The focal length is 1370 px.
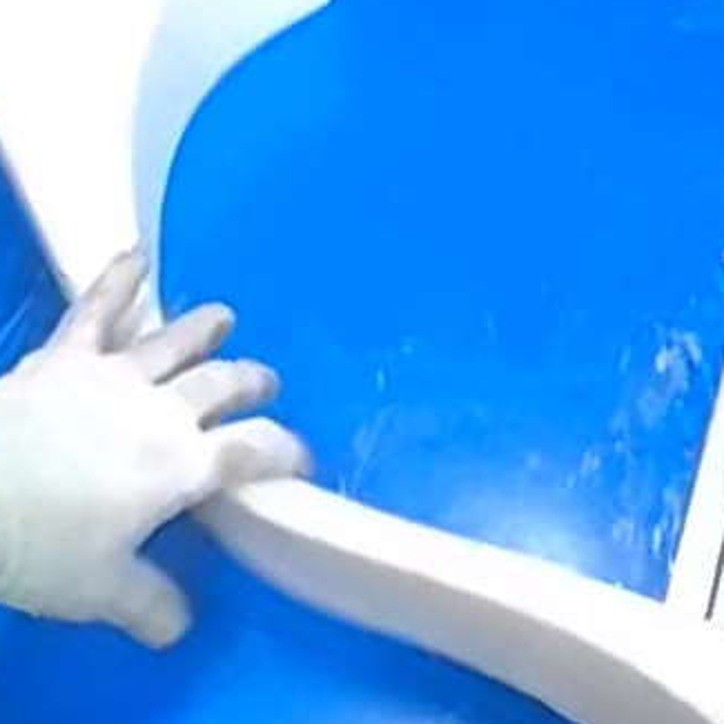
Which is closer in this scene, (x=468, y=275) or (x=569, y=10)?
(x=468, y=275)

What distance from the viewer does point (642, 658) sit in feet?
1.769

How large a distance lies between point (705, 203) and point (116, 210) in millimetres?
338

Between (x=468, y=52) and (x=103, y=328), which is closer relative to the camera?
(x=103, y=328)

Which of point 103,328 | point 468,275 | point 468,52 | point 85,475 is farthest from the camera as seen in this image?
point 468,52

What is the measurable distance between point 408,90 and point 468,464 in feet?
0.866

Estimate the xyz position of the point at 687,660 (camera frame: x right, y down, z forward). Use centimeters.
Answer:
(12.8, 11.7, 53.8)

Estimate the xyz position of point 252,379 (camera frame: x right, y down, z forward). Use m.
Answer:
(-0.045, 0.007, 0.594)

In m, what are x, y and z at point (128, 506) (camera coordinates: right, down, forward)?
(-0.084, 0.052, 0.514)

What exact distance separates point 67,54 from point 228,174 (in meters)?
0.127

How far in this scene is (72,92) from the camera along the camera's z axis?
684mm

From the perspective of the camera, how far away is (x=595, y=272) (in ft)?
2.479

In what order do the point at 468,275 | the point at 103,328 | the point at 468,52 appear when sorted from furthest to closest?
the point at 468,52 → the point at 468,275 → the point at 103,328

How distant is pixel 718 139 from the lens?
80.5 cm

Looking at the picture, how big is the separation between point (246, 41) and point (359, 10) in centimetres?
8.9

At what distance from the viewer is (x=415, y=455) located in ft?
2.267

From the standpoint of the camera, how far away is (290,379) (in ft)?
2.320

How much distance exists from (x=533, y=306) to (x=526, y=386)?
0.177 feet

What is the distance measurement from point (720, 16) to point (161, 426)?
512 millimetres

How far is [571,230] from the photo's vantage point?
77.5 cm

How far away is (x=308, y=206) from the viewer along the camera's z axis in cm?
78.5

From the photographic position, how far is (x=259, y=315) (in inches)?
28.83
